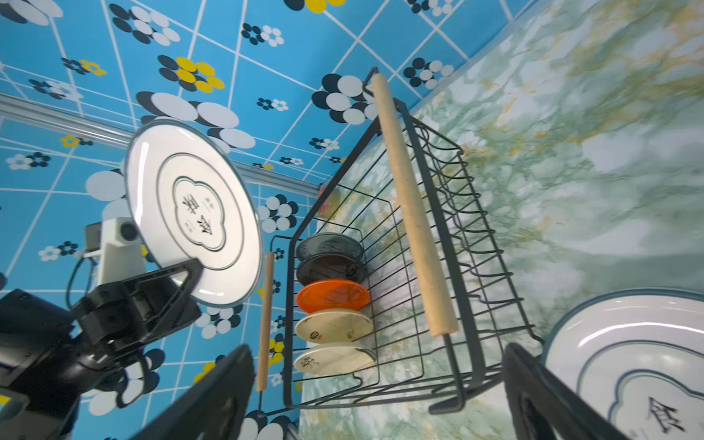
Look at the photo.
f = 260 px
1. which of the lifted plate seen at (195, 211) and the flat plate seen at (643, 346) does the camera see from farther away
The lifted plate.
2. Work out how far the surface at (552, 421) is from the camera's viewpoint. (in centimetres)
~6.1 cm.
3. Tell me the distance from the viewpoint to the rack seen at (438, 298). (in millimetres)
~160 mm.
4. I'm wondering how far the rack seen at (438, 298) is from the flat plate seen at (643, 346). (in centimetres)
~17.7 cm.
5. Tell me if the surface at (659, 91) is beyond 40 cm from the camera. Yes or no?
No.
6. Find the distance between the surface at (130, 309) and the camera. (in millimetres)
~306 mm.
